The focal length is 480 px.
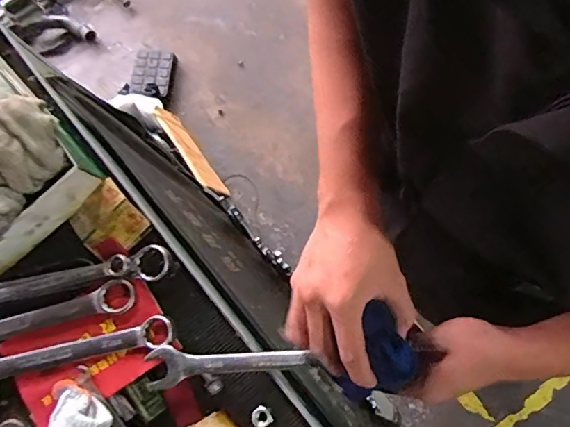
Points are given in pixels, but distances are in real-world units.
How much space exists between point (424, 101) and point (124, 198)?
332 mm

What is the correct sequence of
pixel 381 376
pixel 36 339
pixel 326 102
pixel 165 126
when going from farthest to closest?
1. pixel 165 126
2. pixel 36 339
3. pixel 326 102
4. pixel 381 376

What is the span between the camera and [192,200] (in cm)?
59.3

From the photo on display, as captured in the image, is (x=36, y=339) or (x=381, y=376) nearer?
(x=381, y=376)

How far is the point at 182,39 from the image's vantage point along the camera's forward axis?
5.616ft

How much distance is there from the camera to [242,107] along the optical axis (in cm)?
164.3

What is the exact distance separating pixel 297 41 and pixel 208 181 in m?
0.61

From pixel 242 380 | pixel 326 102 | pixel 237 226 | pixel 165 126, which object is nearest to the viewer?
pixel 326 102

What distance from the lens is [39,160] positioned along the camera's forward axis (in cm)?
48.1

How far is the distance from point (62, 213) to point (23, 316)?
102 millimetres

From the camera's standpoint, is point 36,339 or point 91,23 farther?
point 91,23

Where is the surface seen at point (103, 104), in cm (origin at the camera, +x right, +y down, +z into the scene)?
(-20.3, -12.7, 61.4)

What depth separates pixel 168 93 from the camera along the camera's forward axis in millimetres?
1648

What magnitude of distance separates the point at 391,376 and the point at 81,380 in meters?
0.29

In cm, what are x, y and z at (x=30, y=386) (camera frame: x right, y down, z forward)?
(-22.5, 16.0, 48.9)

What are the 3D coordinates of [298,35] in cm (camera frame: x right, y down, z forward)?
(6.2, -60.8, 166.0)

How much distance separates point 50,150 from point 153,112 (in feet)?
3.22

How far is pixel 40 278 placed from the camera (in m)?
0.51

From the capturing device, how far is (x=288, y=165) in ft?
5.15

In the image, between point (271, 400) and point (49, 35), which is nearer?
point (271, 400)

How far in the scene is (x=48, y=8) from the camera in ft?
6.07

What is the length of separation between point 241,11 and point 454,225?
5.101ft

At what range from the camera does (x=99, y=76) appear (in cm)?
171.3
